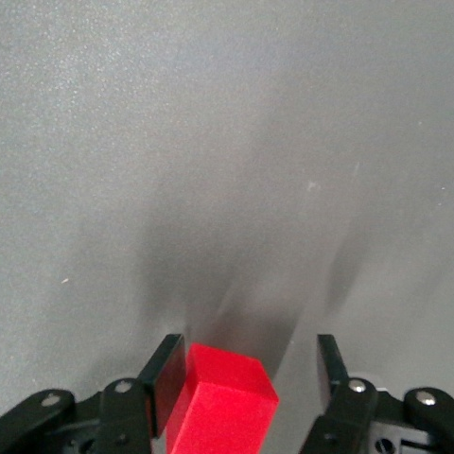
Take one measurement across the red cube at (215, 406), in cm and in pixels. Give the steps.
True size ~ 3.7 cm
Opposite edges: (179, 396), (270, 423)
Size in the image = sqrt((270 - 179)**2 + (423 - 396)**2) = 95 px
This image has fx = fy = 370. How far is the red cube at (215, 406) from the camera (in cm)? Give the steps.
Depth = focal length * true size / size in the image = 370 * 3.7 / 95 = 14.4 cm
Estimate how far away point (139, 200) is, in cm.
15.7
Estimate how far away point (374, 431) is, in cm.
10.1
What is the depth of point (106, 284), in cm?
15.7
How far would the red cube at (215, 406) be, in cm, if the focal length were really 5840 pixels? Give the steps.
Depth = focal length * true size / size in the image = 5840 * 3.7 / 95 = 227.5 cm
